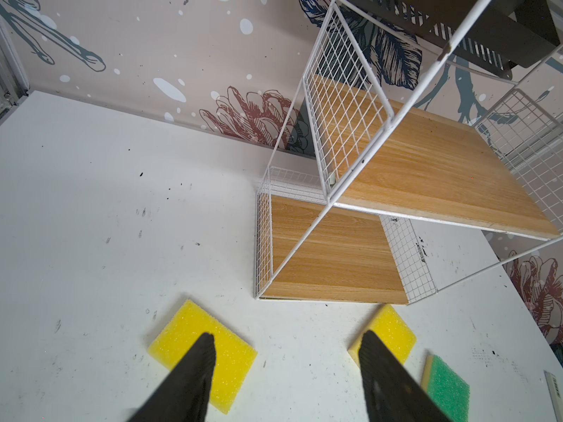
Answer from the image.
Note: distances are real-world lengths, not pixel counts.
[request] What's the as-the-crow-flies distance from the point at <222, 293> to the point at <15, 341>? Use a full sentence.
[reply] In the real scene, the point at <222, 293> and the point at <15, 341> are separated by 0.222m, point to point.
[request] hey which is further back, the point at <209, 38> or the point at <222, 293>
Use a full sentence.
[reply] Between the point at <209, 38> and the point at <222, 293>, the object deeper in the scene is the point at <209, 38>.
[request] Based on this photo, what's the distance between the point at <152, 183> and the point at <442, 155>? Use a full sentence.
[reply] The 3D distance between the point at <152, 183> and the point at <442, 155> comes to 0.444m.
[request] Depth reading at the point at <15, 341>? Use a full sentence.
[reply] The scene depth at the point at <15, 341> is 0.266m.
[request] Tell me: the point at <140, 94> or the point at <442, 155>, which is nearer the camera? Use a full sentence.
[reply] Comparing the point at <140, 94> with the point at <442, 155>, the nearer to the camera is the point at <442, 155>.
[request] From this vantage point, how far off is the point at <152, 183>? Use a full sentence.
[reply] In this image, the depth of the point at <152, 183> is roughly 0.422m.
